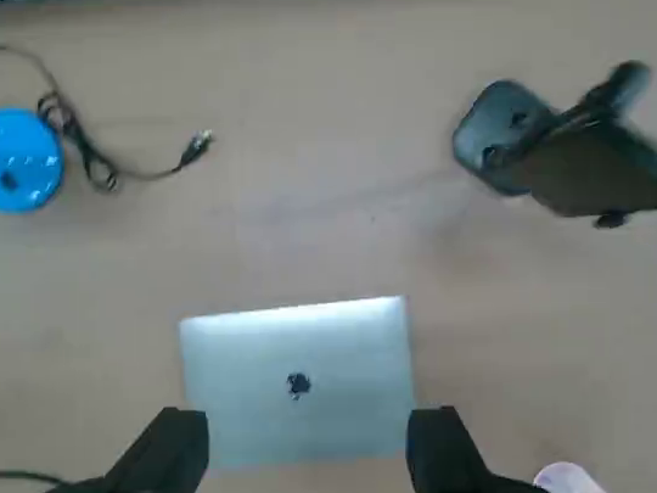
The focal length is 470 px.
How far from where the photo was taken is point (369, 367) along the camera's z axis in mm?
615

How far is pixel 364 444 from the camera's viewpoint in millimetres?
617

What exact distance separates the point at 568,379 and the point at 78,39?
0.799 m

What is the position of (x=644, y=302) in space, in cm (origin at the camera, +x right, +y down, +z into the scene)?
(41.9, 7.4, 60.5)

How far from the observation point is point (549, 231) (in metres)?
0.613

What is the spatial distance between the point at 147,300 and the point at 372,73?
0.427 meters

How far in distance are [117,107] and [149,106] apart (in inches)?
1.70

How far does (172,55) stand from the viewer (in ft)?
2.102

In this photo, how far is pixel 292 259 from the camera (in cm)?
63.2

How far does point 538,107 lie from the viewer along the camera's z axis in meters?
0.596

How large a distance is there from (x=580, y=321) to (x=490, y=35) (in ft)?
1.295

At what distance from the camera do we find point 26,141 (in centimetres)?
64.3

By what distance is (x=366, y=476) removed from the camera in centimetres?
62.1

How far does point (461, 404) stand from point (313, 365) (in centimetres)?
20.7

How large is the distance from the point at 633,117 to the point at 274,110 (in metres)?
0.470

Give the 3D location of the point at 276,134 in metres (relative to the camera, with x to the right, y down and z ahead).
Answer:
(-0.068, -0.148, 0.634)

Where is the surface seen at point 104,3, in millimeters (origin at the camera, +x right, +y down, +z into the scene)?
(-299, -324, 646)

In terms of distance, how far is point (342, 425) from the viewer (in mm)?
618
